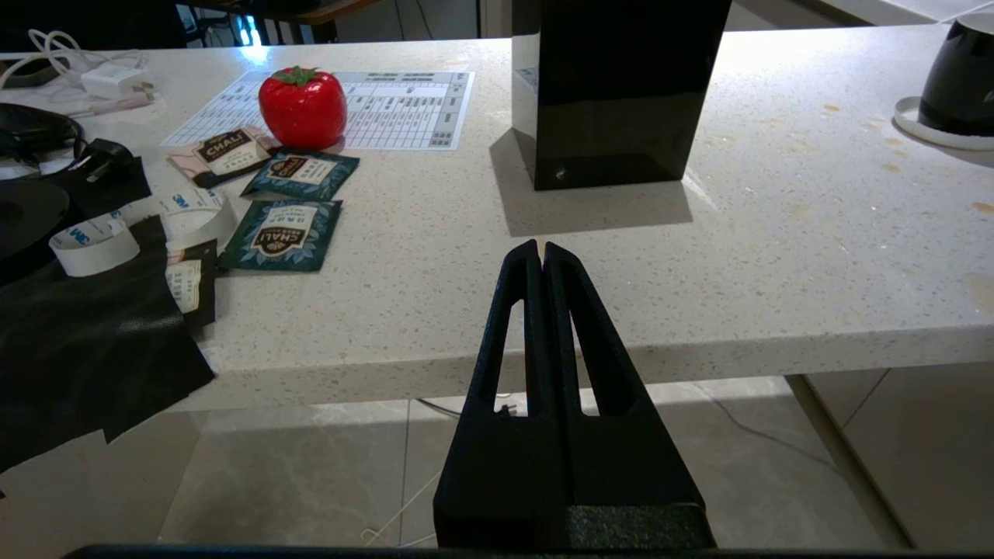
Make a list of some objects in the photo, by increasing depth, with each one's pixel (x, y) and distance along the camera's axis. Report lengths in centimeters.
black cloth: [109, 351], 30.5 cm
white tape roll: [101, 244], 35.5 cm
black box: [605, 92], 37.7 cm
green tea packet: [282, 235], 37.8 cm
green tea packet: [297, 174], 43.9 cm
red tomato: [302, 108], 45.4 cm
black mug: [957, 98], 46.8 cm
white tape roll: [906, 109], 52.4 cm
white power adapter: [109, 81], 58.1 cm

